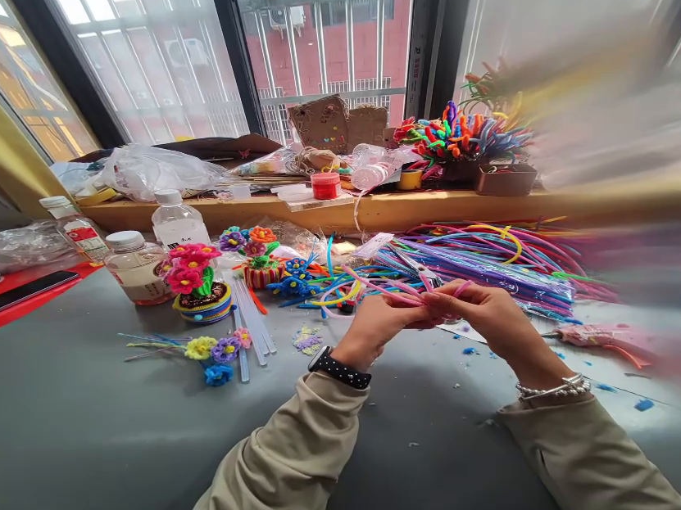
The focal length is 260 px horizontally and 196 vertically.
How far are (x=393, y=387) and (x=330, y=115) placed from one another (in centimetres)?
115.4

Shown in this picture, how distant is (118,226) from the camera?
68.1cm

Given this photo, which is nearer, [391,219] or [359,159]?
[391,219]

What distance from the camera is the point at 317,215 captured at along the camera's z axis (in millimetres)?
615

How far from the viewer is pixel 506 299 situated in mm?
256

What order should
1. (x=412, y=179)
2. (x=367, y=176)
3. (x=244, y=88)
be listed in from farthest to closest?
(x=244, y=88) > (x=412, y=179) > (x=367, y=176)

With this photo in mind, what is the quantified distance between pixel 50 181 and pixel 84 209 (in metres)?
0.104

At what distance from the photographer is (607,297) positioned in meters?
0.412

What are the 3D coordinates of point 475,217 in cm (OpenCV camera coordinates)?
(28.7, -10.6, 55.3)

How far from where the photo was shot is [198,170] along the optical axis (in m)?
0.650

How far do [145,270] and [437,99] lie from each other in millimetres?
1122

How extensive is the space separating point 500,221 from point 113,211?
0.946 metres

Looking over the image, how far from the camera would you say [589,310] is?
402 millimetres

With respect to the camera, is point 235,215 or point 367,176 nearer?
point 367,176

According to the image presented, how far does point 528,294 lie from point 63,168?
4.469ft

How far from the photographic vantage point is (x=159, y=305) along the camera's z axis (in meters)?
0.434

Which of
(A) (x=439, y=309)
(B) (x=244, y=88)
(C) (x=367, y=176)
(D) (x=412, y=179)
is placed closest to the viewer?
(A) (x=439, y=309)

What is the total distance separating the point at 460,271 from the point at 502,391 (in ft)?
0.708

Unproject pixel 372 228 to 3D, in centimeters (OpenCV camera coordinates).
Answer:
(7.6, -8.6, 62.1)

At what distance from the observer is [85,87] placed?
962 mm

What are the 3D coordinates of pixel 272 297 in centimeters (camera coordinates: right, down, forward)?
(-11.4, 9.3, 43.4)

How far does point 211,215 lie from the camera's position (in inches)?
24.06

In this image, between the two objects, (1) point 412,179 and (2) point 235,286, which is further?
(1) point 412,179
